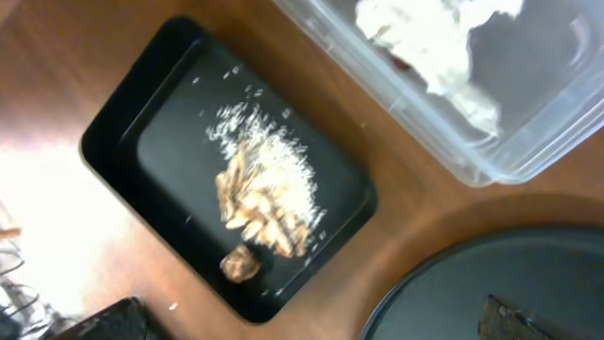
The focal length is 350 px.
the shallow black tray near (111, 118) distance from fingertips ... 36.1 cm
